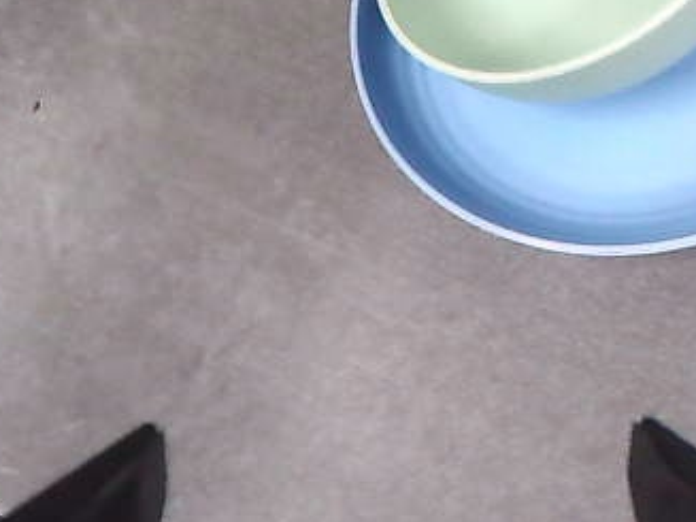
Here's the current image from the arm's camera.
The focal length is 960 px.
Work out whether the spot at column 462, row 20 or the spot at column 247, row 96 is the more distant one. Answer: the spot at column 247, row 96
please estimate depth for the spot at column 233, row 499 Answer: 13.8 in
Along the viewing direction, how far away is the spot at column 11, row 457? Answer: 15.3 in
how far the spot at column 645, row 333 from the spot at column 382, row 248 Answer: 3.9 in
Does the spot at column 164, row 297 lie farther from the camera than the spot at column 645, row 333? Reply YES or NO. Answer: YES
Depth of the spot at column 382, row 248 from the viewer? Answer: 14.1 in
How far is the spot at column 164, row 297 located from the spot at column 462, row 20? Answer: 6.2 in
